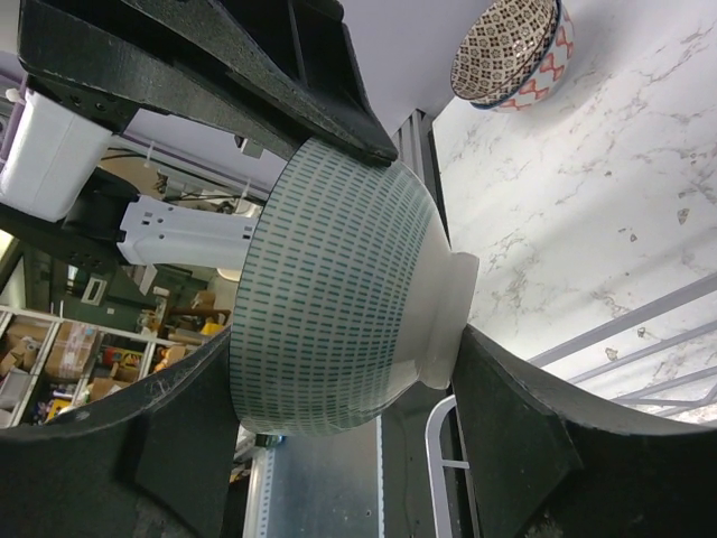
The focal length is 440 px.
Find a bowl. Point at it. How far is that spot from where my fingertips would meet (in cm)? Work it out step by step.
Where the fingertips would meet: at (351, 331), depth ≈ 14.9 cm
Bowl: at (354, 296), depth ≈ 11.7 cm
Ahead = object depth - fingertip depth = 11.7 - 14.9 = -3.2 cm
Right of the fingertips ≈ 0.1 cm
Down from the fingertips ≈ -1.4 cm
Distance = √(ahead² + right² + down²) = √((-3.2)² + 0.1² + (-1.4)²) = 3.5 cm
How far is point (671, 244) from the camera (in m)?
0.29
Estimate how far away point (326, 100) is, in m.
0.14
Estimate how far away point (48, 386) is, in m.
3.32
